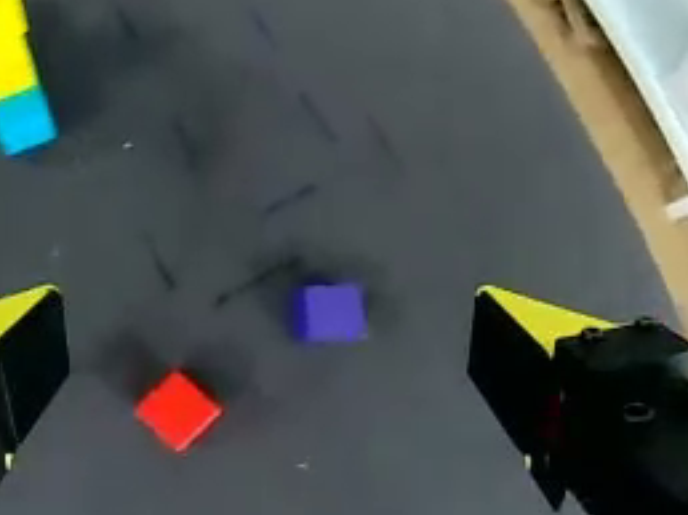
> Compute the depth of the purple cube @ [329, 316] in camera coordinates. Roughly is fine.
~12 inches.
> Where along the depth axis is the spot at pixel [369, 124], counting from the camera? Roughly is fine.
~14 inches.
> Camera distance of the spot at pixel [484, 73]? Roughly is fine.
~16 inches.
> What distance separates the spot at pixel [497, 462] from the camera? Roughly is fine.
~14 inches.
